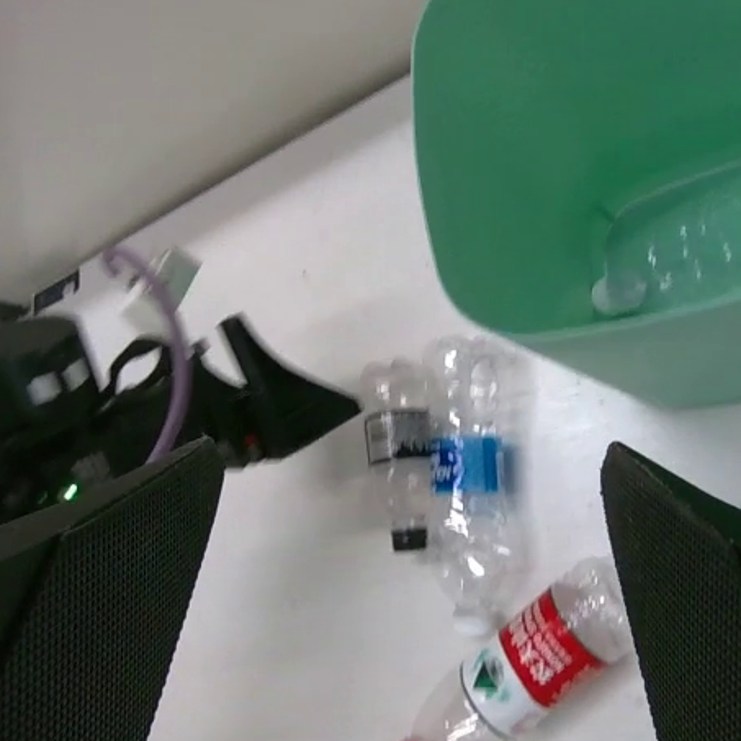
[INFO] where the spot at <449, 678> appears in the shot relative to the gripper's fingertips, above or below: below
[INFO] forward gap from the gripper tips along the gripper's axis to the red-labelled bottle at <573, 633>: 0.053 m
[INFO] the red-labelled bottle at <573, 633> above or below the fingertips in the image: below
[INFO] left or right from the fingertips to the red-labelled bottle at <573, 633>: right
